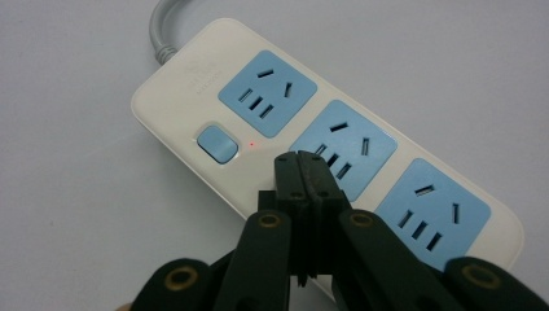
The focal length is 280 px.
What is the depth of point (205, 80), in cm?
13.1
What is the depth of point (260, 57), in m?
0.133
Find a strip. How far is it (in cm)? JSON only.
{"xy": [188, 83], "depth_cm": 13.2}
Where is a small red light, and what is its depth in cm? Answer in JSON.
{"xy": [251, 143], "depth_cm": 12.0}
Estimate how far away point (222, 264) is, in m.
0.065
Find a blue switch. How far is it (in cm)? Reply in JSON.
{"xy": [218, 143], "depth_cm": 12.1}
